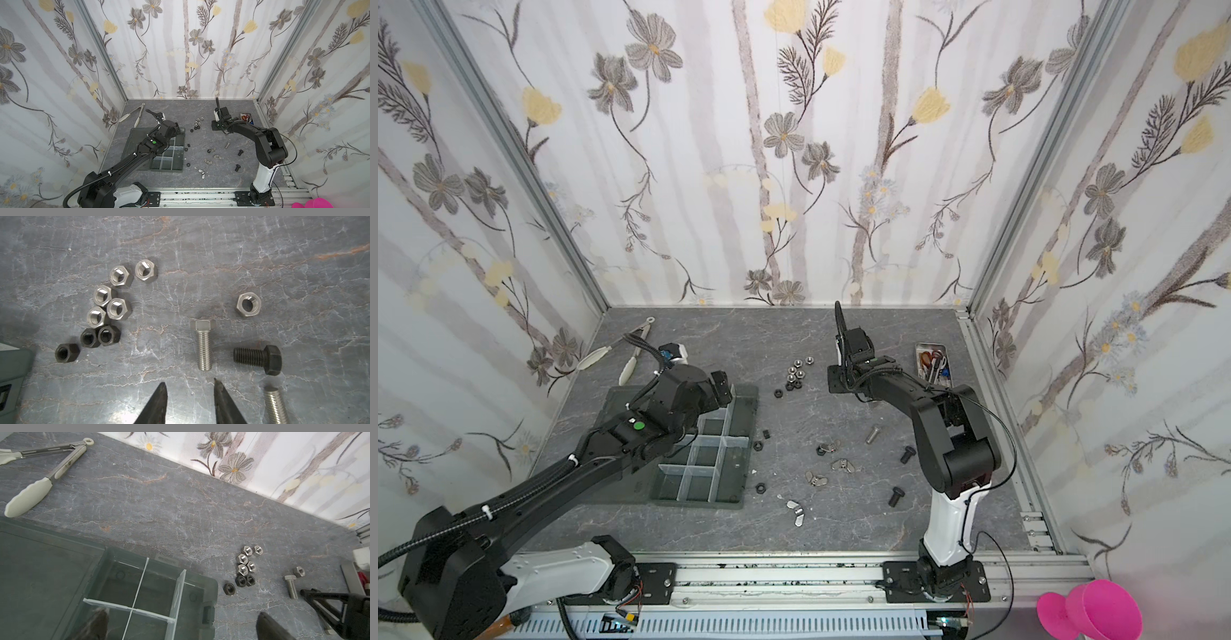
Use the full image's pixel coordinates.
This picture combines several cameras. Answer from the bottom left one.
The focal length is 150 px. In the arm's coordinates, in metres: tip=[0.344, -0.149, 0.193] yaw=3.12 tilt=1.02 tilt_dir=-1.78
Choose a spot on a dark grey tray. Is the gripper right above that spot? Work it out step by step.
Dark grey tray: at (208, 633)
Where the gripper would land: (146, 624)
Gap right in the picture ≈ 0.094 m
Gap up in the picture ≈ -0.012 m
Picture right, in the arm's axes = (cos(yaw), sin(yaw)) = (cos(3.12), sin(3.12)) = (-1.000, 0.022)
Picture up, in the arm's axes = (-sin(yaw), cos(yaw)) = (-0.022, -1.000)
Move = gap right × picture right + gap up × picture up = 0.094 × (-1.000, 0.022) + (-0.012) × (-0.022, -1.000) = (-0.094, 0.014) m
Goal = tip + move = (0.344, -0.149) + (-0.094, 0.014) = (0.250, -0.135) m
Length of the move = √((-0.094)² + 0.014²) = 0.095 m
Lined up (within 0.02 m)? 0.095 ≥ 0.02, so no
